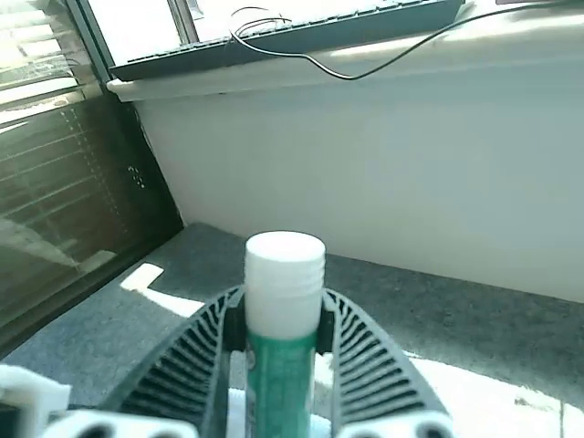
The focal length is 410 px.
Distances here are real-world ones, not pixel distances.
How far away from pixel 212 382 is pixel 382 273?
451 millimetres

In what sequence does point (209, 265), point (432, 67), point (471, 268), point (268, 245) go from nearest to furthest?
point (268, 245) → point (432, 67) → point (471, 268) → point (209, 265)

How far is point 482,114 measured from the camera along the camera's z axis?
0.367m

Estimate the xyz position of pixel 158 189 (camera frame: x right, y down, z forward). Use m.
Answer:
(-0.255, -0.053, 0.727)

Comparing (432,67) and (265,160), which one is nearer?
(432,67)

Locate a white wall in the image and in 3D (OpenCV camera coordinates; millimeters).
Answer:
(411, 174), at (117, -48, 444)

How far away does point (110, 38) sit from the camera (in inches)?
23.77

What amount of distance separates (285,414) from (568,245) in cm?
37.6

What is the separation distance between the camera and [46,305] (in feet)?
2.028

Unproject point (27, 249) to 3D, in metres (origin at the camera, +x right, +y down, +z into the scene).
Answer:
(-0.392, 0.043, 0.588)

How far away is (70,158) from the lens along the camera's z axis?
61.1 cm

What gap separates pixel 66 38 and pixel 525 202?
2.033 feet

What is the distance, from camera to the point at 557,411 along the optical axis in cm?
32.4

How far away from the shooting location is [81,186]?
630mm

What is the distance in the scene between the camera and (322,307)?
118 mm

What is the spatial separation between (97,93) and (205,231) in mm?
275

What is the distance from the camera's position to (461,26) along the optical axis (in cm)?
31.3
